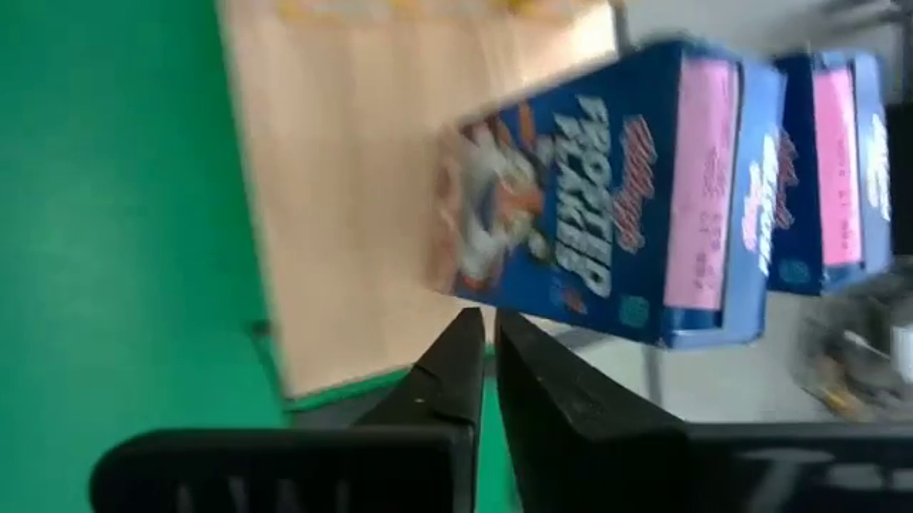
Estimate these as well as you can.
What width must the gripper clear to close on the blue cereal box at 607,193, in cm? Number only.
6.9
